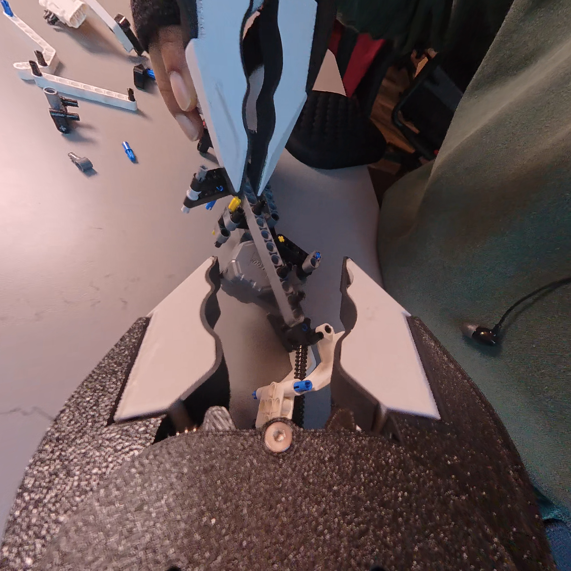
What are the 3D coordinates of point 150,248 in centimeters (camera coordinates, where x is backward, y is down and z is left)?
(-17.4, -2.7, 9.8)

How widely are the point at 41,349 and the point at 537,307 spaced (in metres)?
0.29

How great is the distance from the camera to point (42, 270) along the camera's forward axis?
143mm

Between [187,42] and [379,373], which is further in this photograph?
[187,42]

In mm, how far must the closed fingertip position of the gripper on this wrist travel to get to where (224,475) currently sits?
119

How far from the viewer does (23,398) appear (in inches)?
4.63

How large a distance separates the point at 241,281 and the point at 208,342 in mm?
54

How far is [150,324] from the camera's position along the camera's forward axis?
0.09 metres

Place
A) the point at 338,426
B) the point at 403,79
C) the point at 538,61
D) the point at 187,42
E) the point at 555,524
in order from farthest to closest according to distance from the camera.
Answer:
the point at 403,79 → the point at 555,524 → the point at 538,61 → the point at 187,42 → the point at 338,426

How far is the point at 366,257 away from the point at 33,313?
0.26 metres

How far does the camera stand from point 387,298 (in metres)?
0.10

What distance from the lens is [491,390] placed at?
0.17m

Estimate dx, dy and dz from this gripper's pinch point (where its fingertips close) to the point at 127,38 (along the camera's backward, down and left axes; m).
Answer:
(-0.087, -0.232, 0.158)

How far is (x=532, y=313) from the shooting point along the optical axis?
15.1 centimetres

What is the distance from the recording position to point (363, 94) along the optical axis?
3.026ft

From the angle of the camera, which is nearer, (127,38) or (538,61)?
(538,61)

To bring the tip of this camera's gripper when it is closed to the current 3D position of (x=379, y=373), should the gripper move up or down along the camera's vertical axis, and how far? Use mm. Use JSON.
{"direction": "down", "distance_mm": 40}

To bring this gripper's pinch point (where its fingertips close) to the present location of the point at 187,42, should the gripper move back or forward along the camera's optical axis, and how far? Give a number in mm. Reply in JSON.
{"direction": "back", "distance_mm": 47}

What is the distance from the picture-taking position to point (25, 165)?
0.544ft

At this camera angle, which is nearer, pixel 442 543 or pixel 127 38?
pixel 442 543

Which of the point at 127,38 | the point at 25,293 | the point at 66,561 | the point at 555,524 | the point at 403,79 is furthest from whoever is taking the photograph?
the point at 403,79

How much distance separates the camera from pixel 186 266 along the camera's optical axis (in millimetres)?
178

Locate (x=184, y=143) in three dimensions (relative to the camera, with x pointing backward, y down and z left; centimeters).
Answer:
(-22.9, -13.6, 9.7)

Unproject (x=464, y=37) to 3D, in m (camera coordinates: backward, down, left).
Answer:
(-0.258, -0.268, -0.193)

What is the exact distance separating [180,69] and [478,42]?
32.0 cm

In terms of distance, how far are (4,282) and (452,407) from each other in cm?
21.5

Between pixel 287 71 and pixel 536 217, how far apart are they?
17.3cm
